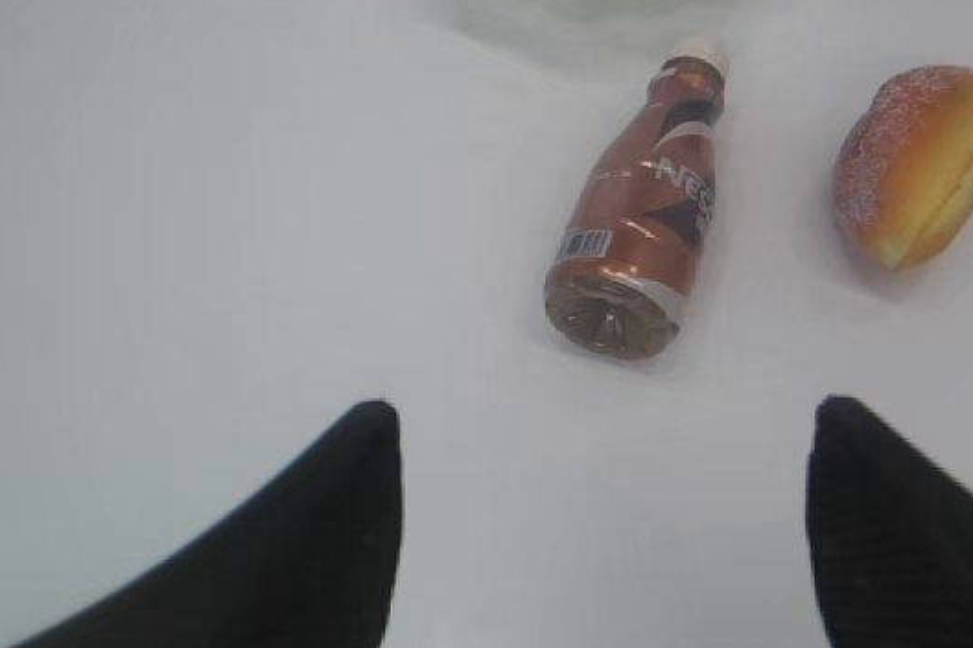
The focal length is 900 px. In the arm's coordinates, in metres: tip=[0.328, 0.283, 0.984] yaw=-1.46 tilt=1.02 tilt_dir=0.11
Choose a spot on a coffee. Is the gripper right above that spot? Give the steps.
Coffee: pixel (642, 229)
Spot straight below the gripper: below the image
Gap right in the image ~ 0.017 m
Gap up in the image ~ 0.164 m
Image right, in the arm's axes = (cos(yaw), sin(yaw)) = (cos(-1.46), sin(-1.46)) = (0.111, -0.994)
Image up, in the arm's axes = (-sin(yaw), cos(yaw)) = (0.994, 0.111)
Move = gap right * image right + gap up * image up = 0.017 * (0.111, -0.994) + 0.164 * (0.994, 0.111) = (0.165, 0.001) m
New position = tip + move = (0.328, 0.283) + (0.165, 0.001) = (0.493, 0.284) m
Length of the move = sqrt(0.165**2 + 0.001**2) = 0.165 m
Lined up (within 0.02 m)? 0.165 >= 0.02, so no
